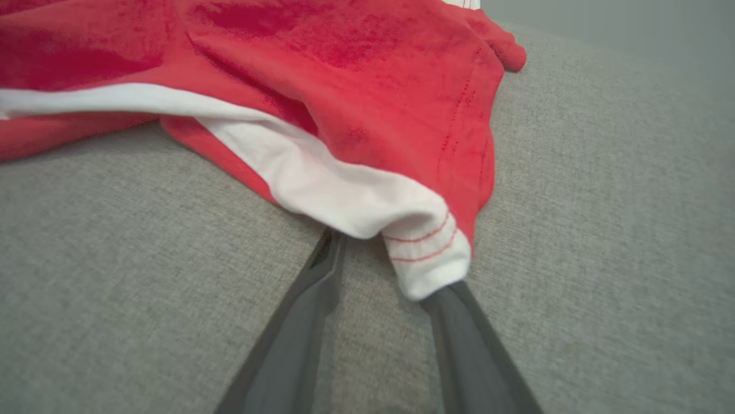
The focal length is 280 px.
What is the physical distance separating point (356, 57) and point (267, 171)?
7.4cm

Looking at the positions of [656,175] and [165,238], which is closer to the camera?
[165,238]

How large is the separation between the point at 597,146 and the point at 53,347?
0.24 meters

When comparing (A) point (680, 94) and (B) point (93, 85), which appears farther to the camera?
(A) point (680, 94)

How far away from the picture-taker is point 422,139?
0.13 meters

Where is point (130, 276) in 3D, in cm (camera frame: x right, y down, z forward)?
(-8.6, 2.5, 10.1)

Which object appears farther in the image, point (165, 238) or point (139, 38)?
point (139, 38)

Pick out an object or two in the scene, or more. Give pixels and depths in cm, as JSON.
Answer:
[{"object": "hem", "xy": [425, 253], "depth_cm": 8.2}]

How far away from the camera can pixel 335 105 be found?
106mm

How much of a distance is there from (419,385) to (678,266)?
112 millimetres

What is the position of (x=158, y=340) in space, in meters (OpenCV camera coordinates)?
(-0.068, 0.043, 0.090)

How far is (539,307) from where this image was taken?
3.81 inches

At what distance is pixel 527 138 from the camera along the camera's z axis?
0.464 feet

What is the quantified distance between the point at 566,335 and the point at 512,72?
0.15m

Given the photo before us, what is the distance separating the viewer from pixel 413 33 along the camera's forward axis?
14.1cm

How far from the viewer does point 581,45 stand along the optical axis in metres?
0.21

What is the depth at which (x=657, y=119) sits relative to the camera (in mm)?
158

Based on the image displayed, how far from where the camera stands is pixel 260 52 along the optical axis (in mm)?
135
